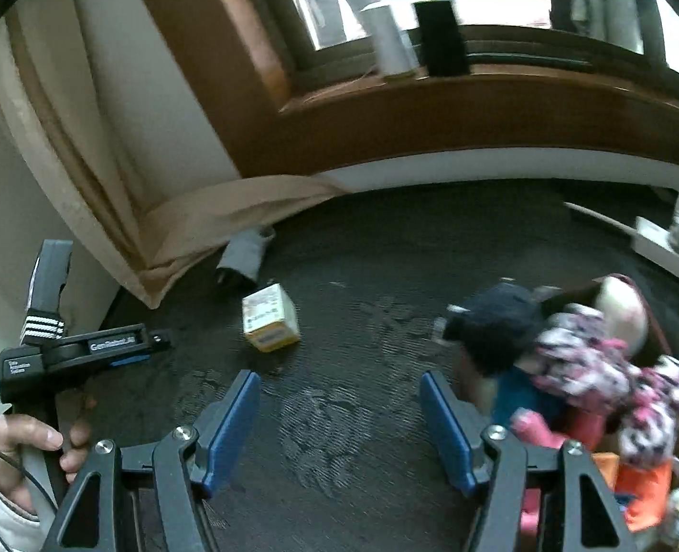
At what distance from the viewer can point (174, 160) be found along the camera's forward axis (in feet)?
1.404

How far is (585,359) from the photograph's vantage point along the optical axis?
11.0 centimetres

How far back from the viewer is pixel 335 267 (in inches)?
14.03

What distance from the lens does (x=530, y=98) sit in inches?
10.66

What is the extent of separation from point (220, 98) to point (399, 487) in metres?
0.504

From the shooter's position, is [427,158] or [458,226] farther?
[427,158]

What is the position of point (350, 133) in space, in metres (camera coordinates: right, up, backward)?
(0.015, 0.199, -0.377)

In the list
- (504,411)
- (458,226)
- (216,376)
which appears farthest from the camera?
(458,226)

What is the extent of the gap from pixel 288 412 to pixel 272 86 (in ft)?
1.341

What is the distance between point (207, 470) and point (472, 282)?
0.283 metres

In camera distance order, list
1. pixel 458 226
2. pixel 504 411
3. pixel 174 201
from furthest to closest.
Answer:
pixel 174 201 → pixel 458 226 → pixel 504 411

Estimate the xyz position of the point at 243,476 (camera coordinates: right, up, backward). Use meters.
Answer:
(-0.092, -0.187, -0.219)

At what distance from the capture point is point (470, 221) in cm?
33.4

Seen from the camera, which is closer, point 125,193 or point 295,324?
point 295,324

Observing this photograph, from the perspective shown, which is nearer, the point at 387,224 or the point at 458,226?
the point at 458,226

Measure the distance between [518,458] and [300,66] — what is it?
52.5 centimetres

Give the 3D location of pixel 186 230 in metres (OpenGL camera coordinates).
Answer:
(-0.255, 0.079, -0.440)

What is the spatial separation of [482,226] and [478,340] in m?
0.226

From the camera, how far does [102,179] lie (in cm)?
32.5

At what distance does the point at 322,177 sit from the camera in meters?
0.440

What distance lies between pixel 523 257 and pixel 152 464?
13.54 inches

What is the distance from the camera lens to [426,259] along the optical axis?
320 mm

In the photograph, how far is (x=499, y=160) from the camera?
1.164ft
